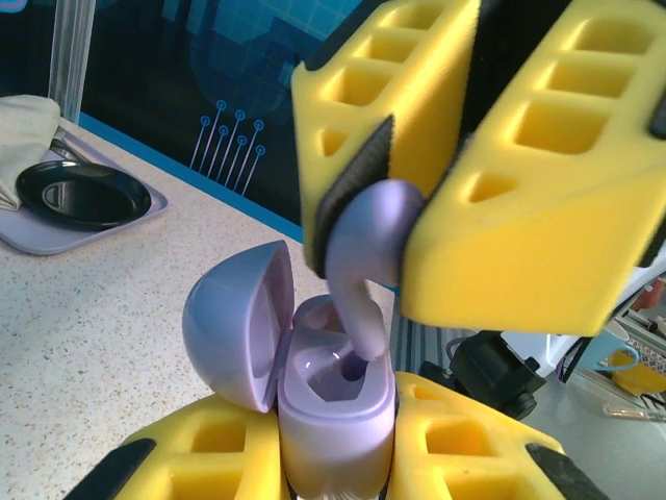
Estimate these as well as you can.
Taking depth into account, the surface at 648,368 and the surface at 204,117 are 37.0 inches apart.
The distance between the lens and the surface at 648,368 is 29.6 inches.
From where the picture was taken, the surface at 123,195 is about 21.8 inches away.
